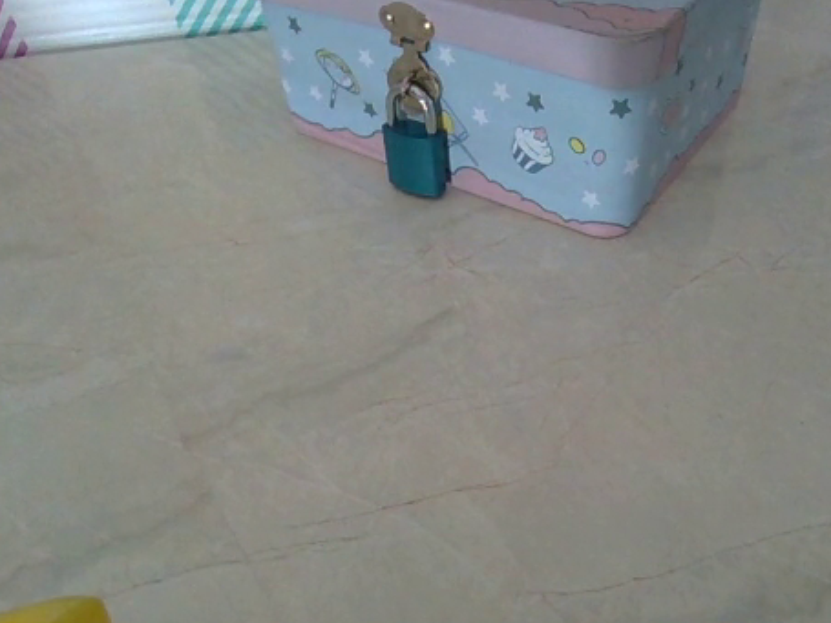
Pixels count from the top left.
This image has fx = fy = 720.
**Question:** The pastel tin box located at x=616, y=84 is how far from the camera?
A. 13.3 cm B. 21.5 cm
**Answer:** B

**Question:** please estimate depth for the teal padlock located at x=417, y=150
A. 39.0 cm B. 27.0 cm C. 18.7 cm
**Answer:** B

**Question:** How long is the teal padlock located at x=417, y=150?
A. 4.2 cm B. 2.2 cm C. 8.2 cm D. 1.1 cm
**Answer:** A

